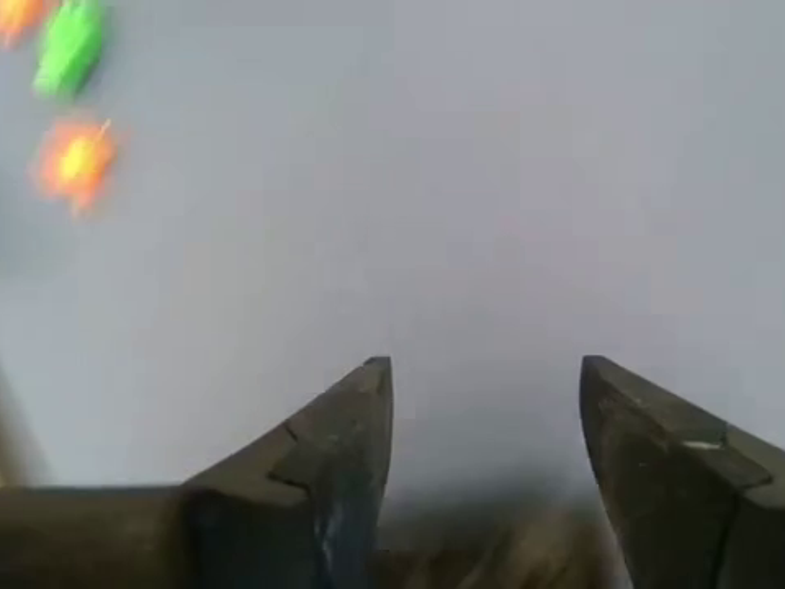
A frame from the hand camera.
**Question:** Would the orange spider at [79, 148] be too far away for the gripper fingertips to reach if they can move at most 9.6 cm in a straight line?
a) No
b) Yes
**Answer:** b)

**Question:** Ignoring horizontal offset, is the orange spider down or up from the small bright green trinket in the frame?
a) down
b) up
**Answer:** a)

**Question:** From the camera's view, is the small bright green trinket to the right of my hand?
a) Yes
b) No
**Answer:** b)

